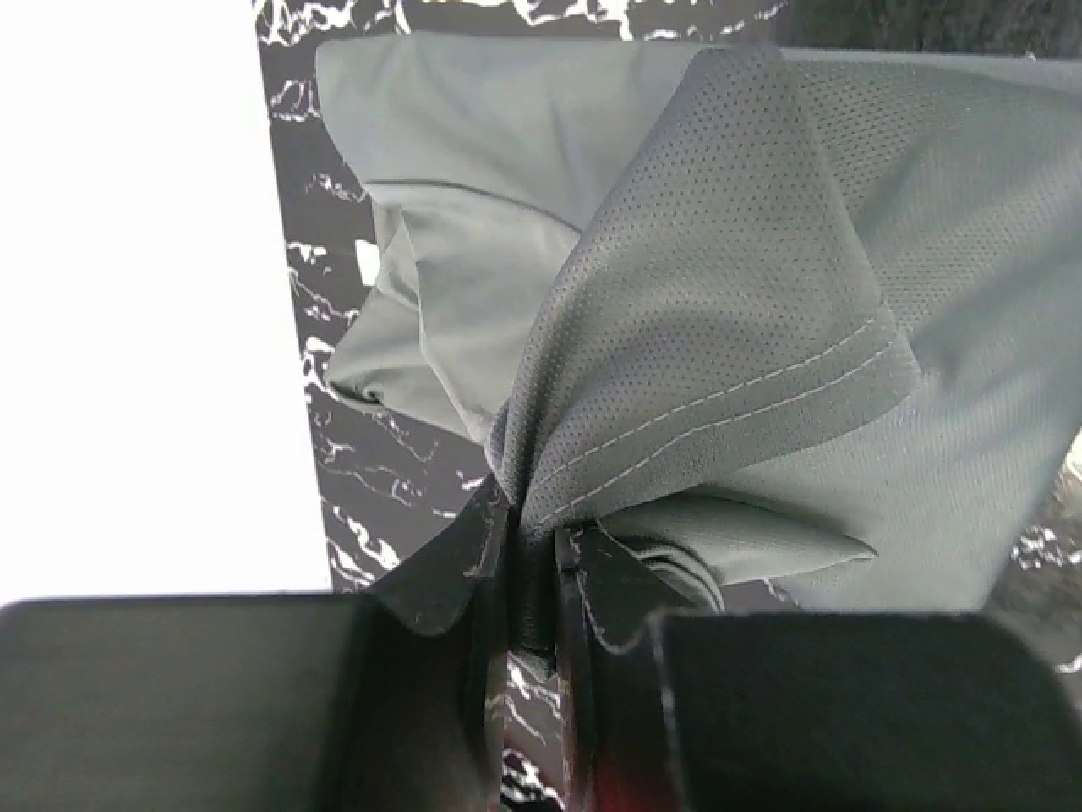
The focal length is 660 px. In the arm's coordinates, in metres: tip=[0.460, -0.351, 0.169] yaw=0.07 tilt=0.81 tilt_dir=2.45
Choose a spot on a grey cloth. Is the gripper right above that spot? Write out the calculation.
Grey cloth: at (741, 303)
Going straight down, the gripper lands at: (764, 362)
Offset right in the picture ≈ 0.038 m (as if seen from straight overhead; perspective puts the point's pixel left of the landing spot)
Offset up in the picture ≈ 0.046 m
Picture right, in the arm's axes = (cos(yaw), sin(yaw)) = (cos(0.07), sin(0.07)) = (0.998, 0.070)
Picture up, in the arm's axes = (-sin(yaw), cos(yaw)) = (-0.070, 0.998)
Move = offset right × picture right + offset up × picture up = 0.038 × (0.998, 0.070) + 0.046 × (-0.070, 0.998) = (0.035, 0.049) m
Target = tip + move = (0.460, -0.351) + (0.035, 0.049) = (0.495, -0.302) m
Length of the move = √(0.035² + 0.049²) = 0.060 m
Lined up (within 0.02 m)? 0.060 ≥ 0.02, so no
